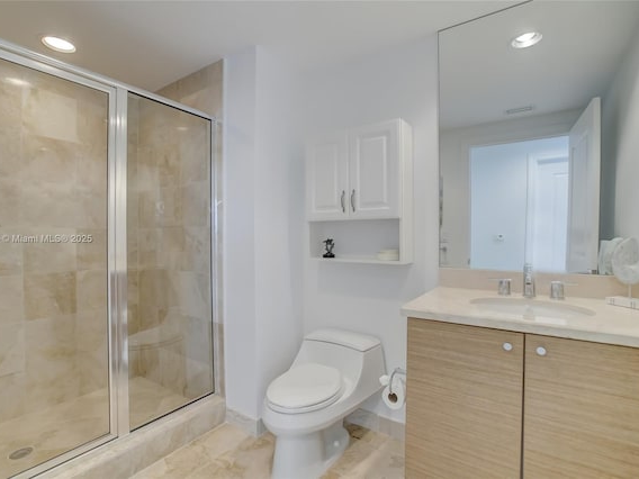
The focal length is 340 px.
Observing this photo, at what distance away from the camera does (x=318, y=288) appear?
92.2 inches

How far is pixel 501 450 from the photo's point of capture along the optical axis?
1.18 m

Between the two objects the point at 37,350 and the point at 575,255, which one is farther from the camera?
the point at 37,350

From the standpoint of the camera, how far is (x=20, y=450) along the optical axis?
168 centimetres

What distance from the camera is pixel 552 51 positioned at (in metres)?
1.64

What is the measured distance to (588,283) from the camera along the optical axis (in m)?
1.57

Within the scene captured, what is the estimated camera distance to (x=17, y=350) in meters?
2.00

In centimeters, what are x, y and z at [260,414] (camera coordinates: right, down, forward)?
(-36, 105, 204)

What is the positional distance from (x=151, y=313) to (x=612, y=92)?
2.75 meters

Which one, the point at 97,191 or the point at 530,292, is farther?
the point at 97,191

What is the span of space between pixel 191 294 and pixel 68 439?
0.98 m

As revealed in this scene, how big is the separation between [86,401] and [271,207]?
65.9 inches

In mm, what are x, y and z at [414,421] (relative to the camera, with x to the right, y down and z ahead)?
(369, 708, 1339)

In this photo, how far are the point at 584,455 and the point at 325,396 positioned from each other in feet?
3.20

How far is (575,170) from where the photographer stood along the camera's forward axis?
159 centimetres

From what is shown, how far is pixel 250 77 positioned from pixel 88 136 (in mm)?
1098

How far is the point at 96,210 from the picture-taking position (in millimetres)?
2084

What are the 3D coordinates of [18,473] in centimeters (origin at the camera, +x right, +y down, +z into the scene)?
(-135, 105, 147)

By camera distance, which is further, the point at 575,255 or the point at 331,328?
the point at 331,328

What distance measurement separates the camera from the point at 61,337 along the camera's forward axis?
2183 mm

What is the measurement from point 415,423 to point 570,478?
0.48m
